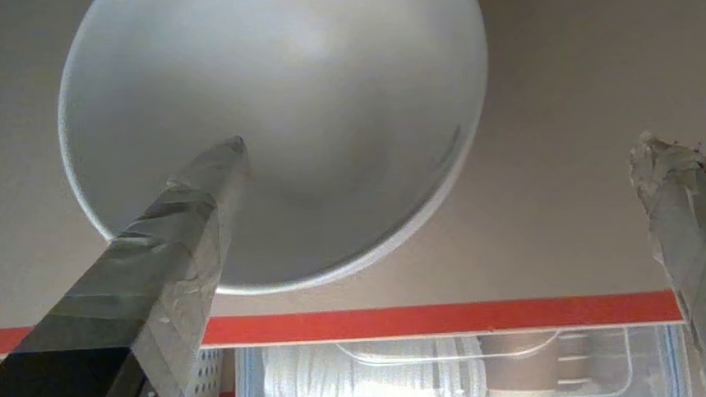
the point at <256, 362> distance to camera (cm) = 39.0
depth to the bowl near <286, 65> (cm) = 20.1
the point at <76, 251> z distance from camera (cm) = 22.2
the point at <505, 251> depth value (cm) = 18.3
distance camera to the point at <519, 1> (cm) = 20.8
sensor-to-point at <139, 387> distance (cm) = 7.7
